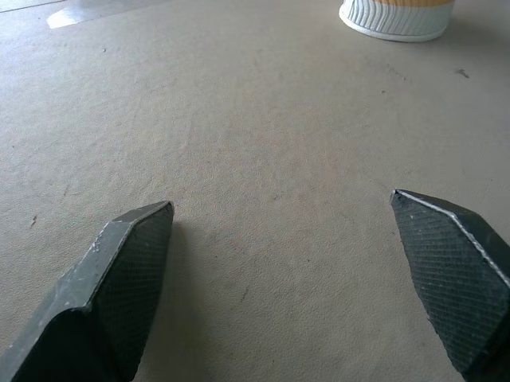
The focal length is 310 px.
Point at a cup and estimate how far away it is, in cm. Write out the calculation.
Position in the image: (395, 17)
Edges: (343, 21), (449, 21)
Size in pixels = 449 - 343 = 106 px
Actual size ≈ 6.5 cm
Distance = focal length × actual size / size in pixels = 310 × 6.5 / 106 = 19.0 cm
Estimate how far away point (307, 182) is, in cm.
11.8
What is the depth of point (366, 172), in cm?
12.2
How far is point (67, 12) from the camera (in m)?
0.21
